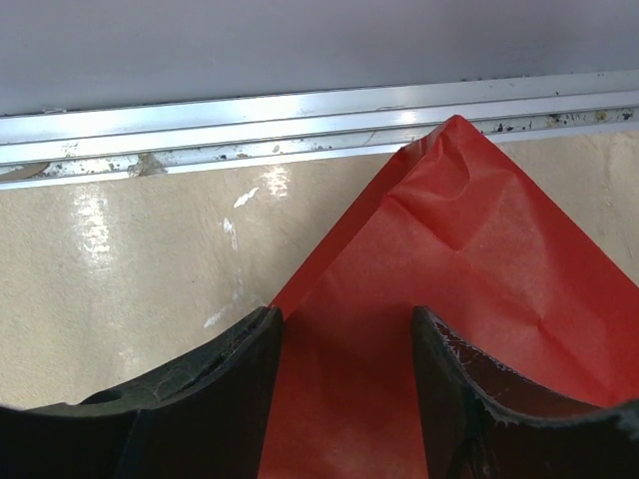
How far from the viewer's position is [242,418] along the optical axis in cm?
10.3

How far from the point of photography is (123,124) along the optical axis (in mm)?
249

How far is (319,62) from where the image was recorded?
0.24 m

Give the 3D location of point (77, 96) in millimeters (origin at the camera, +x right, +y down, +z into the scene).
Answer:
(-130, -77, 247)

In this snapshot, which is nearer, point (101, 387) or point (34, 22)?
point (34, 22)

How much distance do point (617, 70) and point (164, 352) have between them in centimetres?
32.1

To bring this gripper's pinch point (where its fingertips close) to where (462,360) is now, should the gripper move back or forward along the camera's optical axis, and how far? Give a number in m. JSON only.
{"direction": "back", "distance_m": 0.057}

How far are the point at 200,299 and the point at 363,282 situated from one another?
0.11 metres

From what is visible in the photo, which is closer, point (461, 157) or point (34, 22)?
point (461, 157)

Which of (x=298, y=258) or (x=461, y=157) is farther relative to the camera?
(x=298, y=258)

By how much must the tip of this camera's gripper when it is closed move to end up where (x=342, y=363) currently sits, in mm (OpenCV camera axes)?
(0, 21, 12)

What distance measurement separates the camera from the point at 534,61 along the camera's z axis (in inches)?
9.72

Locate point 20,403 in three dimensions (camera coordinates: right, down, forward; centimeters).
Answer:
(-14.9, 8.2, 23.0)

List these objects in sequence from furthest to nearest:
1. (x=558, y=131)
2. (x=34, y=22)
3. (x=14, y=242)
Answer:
(x=558, y=131), (x=14, y=242), (x=34, y=22)

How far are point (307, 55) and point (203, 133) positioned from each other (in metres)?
0.07

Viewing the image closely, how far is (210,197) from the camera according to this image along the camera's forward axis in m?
0.23

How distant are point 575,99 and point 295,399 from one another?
0.25 metres

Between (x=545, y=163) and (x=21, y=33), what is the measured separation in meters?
0.27

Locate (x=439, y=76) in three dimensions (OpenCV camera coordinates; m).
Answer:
(0.074, -0.100, 0.257)

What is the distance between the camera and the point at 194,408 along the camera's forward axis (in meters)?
0.07

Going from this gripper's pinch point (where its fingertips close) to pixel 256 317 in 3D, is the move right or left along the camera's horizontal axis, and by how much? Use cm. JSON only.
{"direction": "left", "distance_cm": 2.8}

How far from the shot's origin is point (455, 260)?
0.16 metres

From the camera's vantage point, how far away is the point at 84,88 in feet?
0.79

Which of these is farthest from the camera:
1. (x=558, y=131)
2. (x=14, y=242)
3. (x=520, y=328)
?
(x=558, y=131)

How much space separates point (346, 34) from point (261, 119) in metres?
0.07

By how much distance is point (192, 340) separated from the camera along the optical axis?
0.23m

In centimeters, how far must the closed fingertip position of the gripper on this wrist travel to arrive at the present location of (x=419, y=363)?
3.3
